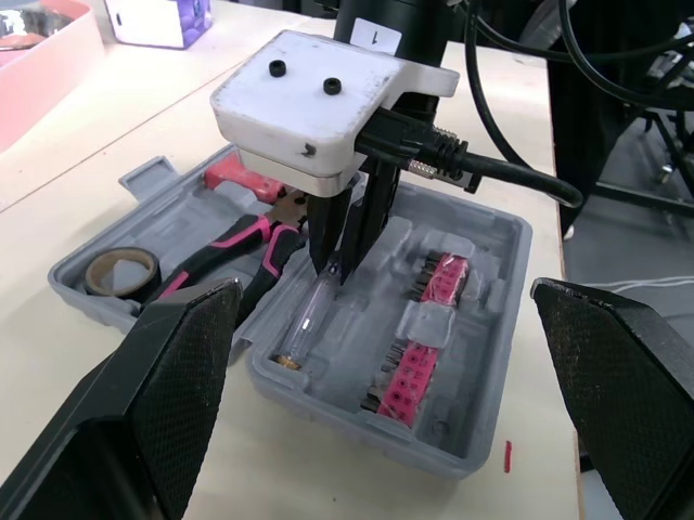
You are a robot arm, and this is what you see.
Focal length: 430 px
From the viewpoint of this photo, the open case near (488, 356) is 9 in away.
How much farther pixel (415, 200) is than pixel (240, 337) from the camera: 4 in.
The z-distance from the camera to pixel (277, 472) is 7 in.
